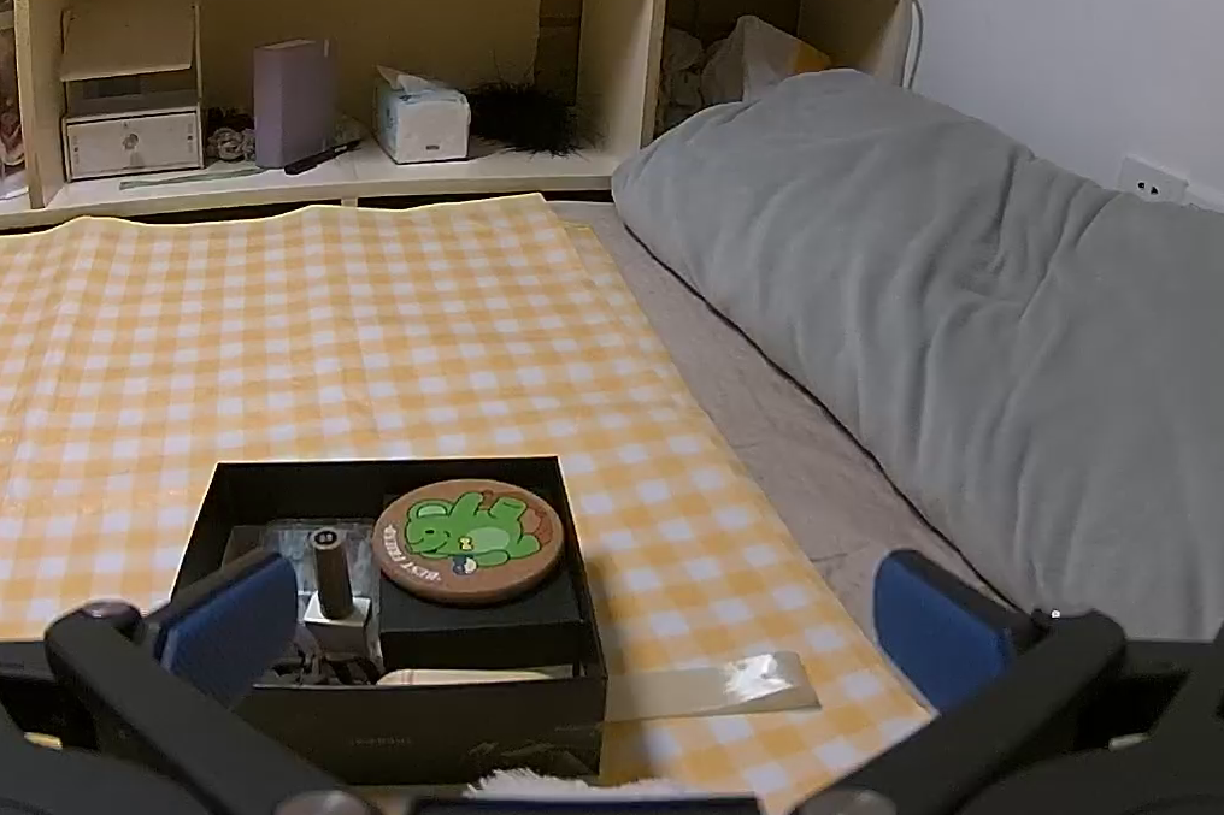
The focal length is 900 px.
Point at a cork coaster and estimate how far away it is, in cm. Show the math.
Position in the image: (455, 541)
Edges: (374, 541), (563, 541)
Size in pixels = 563 - 374 = 189 px
True size ≈ 9.8 cm
Depth = focal length * true size / size in pixels = 900 * 9.8 / 189 = 46.7 cm
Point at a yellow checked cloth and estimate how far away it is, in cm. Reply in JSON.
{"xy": [34, 405], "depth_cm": 60.3}
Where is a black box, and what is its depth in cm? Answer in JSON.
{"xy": [355, 731], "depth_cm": 34.6}
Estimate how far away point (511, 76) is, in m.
1.222
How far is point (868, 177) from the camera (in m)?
0.795
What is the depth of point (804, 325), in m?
0.703
